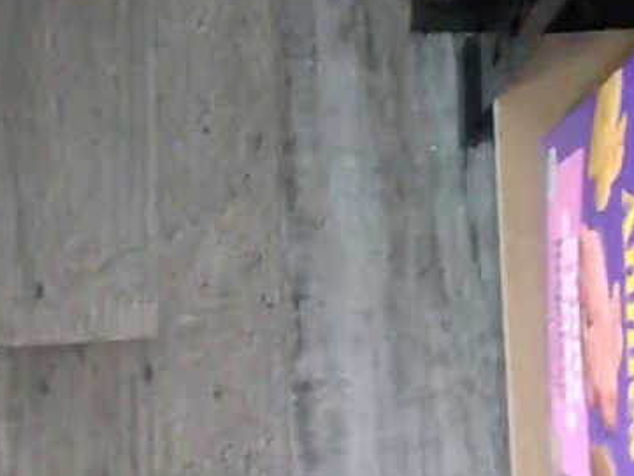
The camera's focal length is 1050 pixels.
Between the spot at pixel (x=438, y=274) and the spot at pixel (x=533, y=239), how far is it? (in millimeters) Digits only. 81
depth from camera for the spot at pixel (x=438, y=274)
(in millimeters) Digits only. 484
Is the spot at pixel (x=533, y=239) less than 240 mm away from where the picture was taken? Nope.
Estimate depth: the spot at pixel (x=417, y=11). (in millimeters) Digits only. 475
